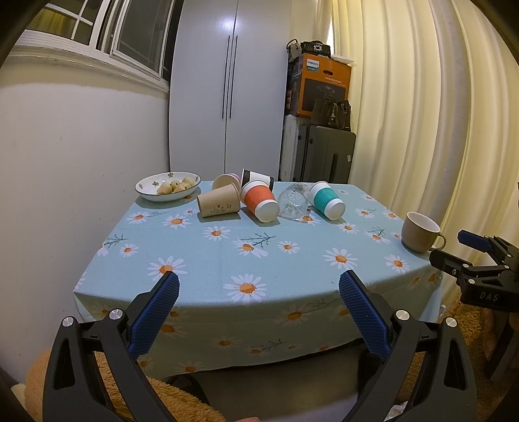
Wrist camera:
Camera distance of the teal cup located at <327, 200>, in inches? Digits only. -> 18.7
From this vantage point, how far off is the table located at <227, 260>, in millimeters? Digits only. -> 330
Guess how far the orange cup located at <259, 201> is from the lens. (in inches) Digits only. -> 17.0
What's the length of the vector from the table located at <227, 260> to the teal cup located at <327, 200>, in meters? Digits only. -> 0.286
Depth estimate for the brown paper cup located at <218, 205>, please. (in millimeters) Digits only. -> 434
